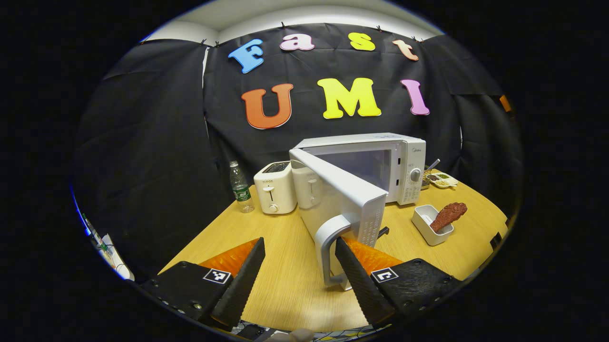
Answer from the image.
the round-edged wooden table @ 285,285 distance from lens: 22 centimetres.
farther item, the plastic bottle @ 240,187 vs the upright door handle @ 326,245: The plastic bottle.
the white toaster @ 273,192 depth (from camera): 48 centimetres.
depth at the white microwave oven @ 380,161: 49 centimetres.
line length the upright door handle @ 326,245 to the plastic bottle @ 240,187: 44 centimetres.
